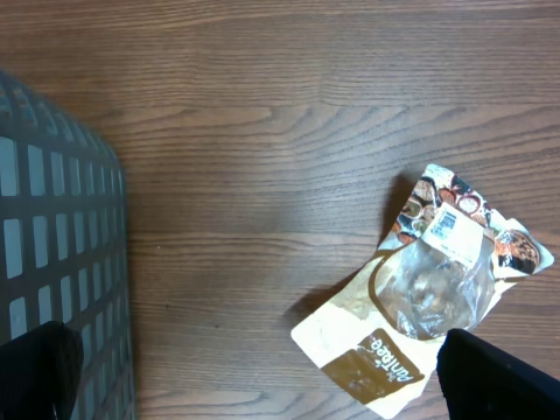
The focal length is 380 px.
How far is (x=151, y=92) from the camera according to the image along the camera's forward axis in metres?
0.37

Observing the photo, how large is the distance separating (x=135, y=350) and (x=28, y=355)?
339 mm

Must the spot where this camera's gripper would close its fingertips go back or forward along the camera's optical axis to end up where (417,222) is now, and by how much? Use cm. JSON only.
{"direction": "forward", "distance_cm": 24.3}

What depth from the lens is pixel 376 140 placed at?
1.227ft

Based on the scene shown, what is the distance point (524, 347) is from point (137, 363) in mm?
388

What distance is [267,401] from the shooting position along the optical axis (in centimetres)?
38.4

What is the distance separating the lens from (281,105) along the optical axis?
37.1 cm

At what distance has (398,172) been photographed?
1.232 feet

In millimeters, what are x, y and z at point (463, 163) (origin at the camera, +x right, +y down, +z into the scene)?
(177, -44, 377)

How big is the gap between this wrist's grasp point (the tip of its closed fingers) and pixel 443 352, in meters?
0.05

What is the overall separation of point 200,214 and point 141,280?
9.1 cm

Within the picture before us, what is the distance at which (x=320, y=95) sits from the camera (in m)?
0.37

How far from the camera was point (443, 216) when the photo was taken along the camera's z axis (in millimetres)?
329

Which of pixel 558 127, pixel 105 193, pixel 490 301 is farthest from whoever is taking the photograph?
pixel 558 127

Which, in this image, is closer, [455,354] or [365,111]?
[455,354]

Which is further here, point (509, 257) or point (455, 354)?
point (509, 257)

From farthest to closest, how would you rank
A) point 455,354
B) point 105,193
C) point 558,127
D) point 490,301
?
point 558,127 > point 490,301 > point 105,193 > point 455,354

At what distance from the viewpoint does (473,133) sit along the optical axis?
14.79 inches

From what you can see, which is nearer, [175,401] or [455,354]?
[455,354]

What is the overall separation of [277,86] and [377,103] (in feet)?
0.32

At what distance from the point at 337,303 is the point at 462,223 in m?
0.13

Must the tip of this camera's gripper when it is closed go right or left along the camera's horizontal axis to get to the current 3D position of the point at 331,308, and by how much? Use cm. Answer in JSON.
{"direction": "right", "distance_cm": 5.2}

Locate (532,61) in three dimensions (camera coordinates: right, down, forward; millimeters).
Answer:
(240, -141, 374)

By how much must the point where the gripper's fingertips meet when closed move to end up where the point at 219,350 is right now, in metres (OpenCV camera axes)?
(-0.054, 0.109, 0.285)

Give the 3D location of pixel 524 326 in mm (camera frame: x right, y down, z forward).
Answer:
(239, 114, 385)

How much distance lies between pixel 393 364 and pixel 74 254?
0.28 m

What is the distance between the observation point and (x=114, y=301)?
29.0 centimetres
